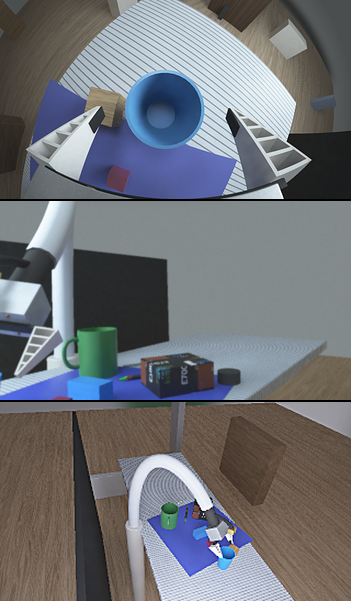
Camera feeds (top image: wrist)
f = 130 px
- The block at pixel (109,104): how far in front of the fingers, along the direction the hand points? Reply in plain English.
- 0.042 metres along the approach axis.
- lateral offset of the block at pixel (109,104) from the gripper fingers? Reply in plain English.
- Estimate: 0.074 metres left.
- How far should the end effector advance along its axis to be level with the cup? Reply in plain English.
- Looks like 0.081 metres.
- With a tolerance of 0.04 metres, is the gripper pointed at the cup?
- no
